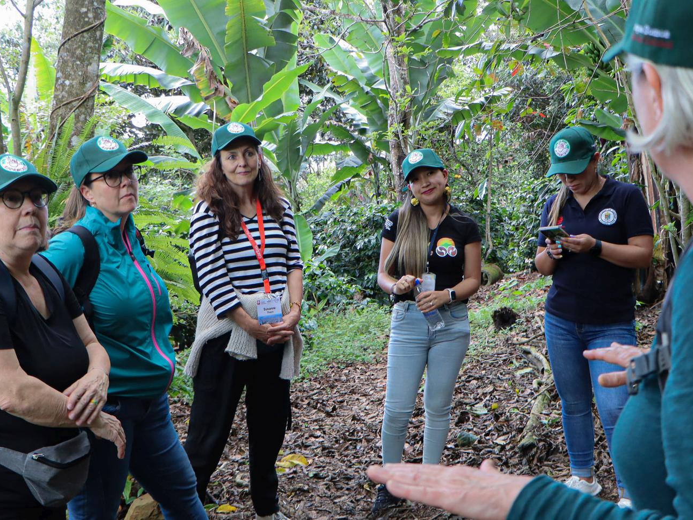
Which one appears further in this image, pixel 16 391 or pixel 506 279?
pixel 506 279

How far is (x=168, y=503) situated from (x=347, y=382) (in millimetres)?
4369

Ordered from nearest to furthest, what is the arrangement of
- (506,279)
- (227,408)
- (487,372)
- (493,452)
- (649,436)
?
(649,436) → (227,408) → (493,452) → (487,372) → (506,279)

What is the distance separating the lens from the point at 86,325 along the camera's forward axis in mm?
2695

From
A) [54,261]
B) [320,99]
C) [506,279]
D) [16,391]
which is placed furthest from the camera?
[506,279]

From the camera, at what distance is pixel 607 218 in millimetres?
3712

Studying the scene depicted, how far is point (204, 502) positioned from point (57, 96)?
9.00ft

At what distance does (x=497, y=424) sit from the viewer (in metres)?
5.34

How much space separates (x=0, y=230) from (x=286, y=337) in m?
1.73

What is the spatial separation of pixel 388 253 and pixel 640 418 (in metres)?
3.20

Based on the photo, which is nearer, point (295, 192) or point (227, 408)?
point (227, 408)

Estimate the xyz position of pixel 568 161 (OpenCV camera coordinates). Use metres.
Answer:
(1.23, -0.55, 3.72)

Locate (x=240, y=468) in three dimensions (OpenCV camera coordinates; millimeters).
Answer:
(-809, 1583, 4971)

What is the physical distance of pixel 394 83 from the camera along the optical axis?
1057cm

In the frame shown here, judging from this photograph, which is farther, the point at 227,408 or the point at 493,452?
the point at 493,452

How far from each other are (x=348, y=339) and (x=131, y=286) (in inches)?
238

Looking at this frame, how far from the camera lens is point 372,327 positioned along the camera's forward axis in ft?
31.4

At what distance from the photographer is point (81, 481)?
93.1 inches

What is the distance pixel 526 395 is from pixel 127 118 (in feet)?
34.9

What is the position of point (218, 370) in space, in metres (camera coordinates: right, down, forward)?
(-0.71, 0.60, 3.59)

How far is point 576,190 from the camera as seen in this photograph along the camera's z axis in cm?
385

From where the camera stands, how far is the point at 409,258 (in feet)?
13.7

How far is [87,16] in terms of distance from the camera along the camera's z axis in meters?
4.13
